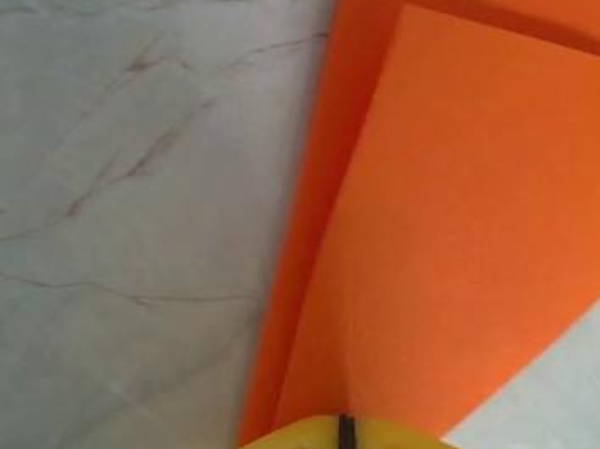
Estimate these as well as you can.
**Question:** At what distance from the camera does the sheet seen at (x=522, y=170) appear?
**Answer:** 9.7 cm

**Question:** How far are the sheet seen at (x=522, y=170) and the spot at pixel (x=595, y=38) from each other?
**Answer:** 2.3 cm

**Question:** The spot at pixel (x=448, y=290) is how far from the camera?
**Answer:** 9.9 cm

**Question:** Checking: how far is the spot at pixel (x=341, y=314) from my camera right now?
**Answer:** 9.4 cm

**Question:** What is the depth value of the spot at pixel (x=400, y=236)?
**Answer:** 9.3 cm

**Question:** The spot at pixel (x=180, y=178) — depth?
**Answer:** 8.2 cm

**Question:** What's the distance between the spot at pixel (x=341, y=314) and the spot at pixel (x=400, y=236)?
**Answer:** 1.4 cm

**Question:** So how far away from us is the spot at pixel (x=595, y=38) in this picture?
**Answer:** 9.6 cm

